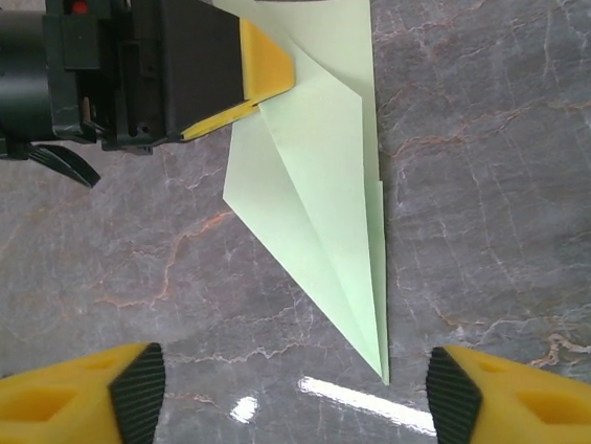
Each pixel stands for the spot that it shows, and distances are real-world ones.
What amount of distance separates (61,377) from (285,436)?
0.571 feet

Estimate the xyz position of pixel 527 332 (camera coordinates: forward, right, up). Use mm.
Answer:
(158, 89, -42)

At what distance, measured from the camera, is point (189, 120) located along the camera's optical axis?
171 millimetres

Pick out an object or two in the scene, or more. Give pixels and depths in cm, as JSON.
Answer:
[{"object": "paper plane", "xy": [322, 170], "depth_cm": 21.2}]

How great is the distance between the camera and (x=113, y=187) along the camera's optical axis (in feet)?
1.071

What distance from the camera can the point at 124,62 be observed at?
0.168 m

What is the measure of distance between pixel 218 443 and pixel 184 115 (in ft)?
0.633

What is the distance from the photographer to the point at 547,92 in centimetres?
15.7

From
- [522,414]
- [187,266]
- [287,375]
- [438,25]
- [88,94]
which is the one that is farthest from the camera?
[187,266]

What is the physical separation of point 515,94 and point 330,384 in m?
0.157

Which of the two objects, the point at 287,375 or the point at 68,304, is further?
the point at 68,304

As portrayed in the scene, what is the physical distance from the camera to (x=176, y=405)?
27.0cm

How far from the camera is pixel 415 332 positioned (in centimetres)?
18.3

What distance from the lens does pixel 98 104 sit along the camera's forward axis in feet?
0.530

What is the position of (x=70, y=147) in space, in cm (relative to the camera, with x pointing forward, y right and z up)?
(37.0, -20.6, 6.9)

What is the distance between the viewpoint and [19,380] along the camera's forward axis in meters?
0.074

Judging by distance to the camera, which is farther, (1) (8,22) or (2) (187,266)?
(2) (187,266)
